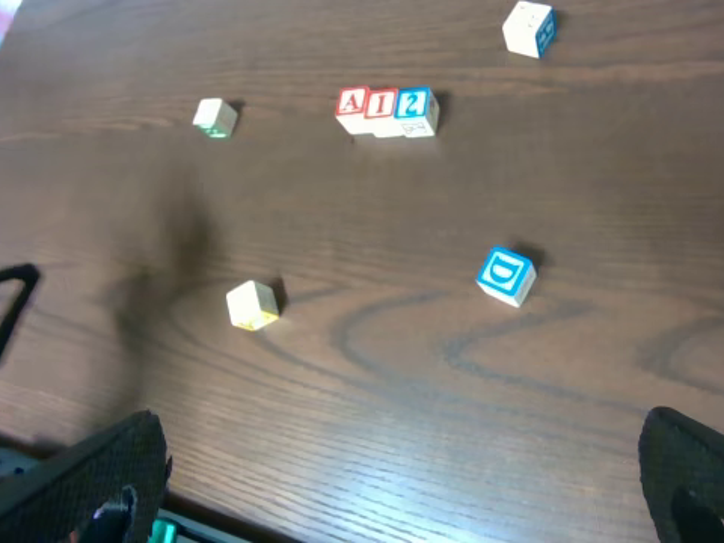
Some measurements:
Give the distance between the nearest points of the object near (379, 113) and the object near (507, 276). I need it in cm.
15.4

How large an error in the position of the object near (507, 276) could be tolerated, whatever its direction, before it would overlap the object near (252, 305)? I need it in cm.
18.6

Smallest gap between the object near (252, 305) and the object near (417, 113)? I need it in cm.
18.2

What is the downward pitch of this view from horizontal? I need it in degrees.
58

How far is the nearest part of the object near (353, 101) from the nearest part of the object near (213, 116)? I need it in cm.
14.9

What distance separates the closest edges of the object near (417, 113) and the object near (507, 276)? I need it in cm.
13.5

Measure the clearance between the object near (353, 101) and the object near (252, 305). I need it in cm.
16.3

